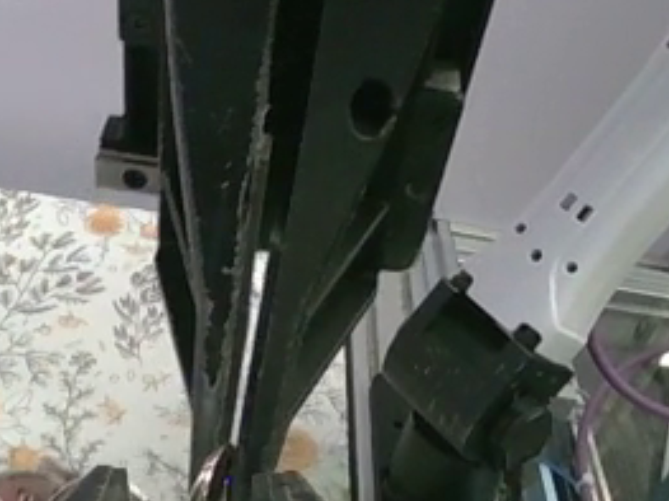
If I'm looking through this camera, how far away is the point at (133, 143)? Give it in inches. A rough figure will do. 9 inches.
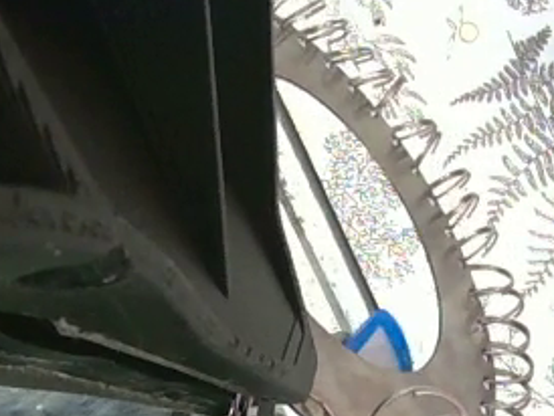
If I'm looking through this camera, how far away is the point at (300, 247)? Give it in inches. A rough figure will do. 16 inches.
